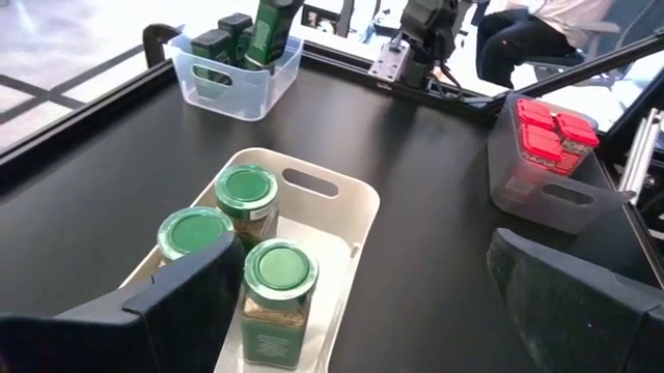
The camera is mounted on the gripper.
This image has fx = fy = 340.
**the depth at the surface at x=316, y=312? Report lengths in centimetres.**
29.7 centimeters

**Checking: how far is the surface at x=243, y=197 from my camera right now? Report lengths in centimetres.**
23.2 centimeters

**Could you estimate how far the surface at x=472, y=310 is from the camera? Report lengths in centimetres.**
33.2 centimeters

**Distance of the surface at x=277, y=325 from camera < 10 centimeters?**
no

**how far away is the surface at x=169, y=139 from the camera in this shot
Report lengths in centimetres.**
43.1 centimeters

